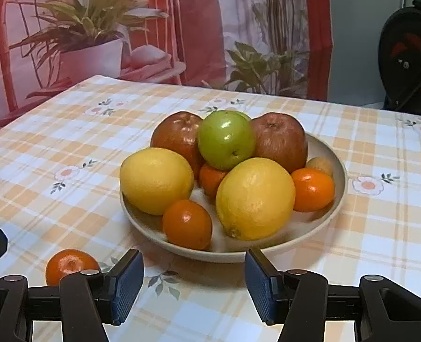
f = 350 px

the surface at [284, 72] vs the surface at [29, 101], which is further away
surface at [284, 72]
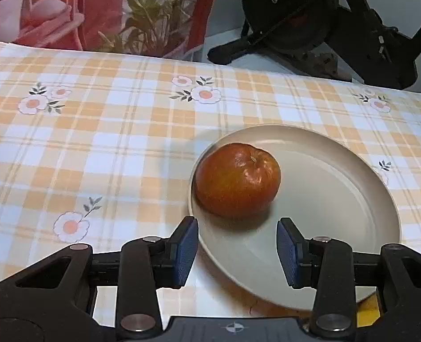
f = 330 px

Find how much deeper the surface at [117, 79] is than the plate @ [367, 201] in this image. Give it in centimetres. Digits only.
9.0
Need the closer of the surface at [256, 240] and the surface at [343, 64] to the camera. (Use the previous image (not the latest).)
surface at [256, 240]
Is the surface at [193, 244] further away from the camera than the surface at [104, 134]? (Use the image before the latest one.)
no
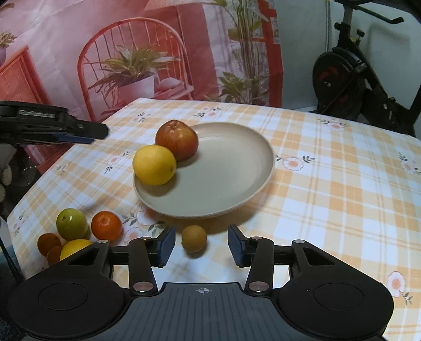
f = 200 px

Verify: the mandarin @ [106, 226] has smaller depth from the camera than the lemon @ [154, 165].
yes
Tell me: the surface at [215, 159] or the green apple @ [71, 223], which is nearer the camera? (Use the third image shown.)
green apple @ [71, 223]
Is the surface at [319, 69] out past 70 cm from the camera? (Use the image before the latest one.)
yes
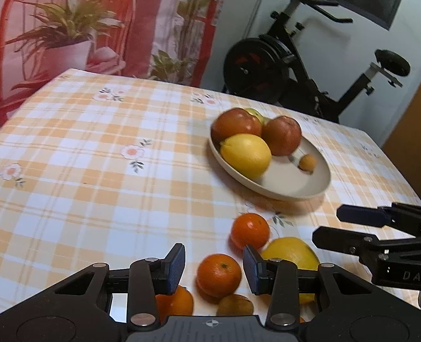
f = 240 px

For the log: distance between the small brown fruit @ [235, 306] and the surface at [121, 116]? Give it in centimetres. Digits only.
32.2
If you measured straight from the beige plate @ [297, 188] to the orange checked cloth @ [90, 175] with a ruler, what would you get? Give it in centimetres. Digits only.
27.3
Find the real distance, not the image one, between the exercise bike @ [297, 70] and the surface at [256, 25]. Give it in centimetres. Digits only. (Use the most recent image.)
59.7
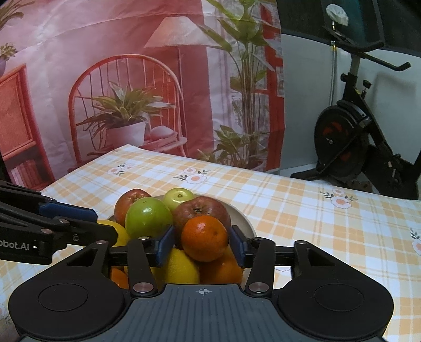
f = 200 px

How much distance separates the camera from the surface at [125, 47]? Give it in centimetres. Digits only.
49.5
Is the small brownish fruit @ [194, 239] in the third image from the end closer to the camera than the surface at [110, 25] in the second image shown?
yes
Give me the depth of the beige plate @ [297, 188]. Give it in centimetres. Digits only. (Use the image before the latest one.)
32.3
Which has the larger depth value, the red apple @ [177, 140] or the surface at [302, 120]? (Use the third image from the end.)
surface at [302, 120]
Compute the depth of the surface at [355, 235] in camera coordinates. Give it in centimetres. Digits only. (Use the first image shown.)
25.9
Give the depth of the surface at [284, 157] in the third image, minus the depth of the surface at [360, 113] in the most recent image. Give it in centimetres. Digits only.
-47.8
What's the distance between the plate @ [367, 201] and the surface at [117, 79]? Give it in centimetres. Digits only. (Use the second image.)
32.8
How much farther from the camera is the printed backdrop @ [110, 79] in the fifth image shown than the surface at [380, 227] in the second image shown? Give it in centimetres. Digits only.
24.5
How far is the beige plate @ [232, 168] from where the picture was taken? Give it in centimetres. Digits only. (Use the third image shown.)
27.1
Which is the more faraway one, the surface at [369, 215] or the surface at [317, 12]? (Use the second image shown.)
surface at [317, 12]
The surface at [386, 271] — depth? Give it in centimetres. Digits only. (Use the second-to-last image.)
10.8
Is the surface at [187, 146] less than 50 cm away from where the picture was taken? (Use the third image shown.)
yes
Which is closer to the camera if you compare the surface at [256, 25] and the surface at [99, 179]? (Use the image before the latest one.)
surface at [99, 179]
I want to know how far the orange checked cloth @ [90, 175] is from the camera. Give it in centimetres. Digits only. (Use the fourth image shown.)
25.3
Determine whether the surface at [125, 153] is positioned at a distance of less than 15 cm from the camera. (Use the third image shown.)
no
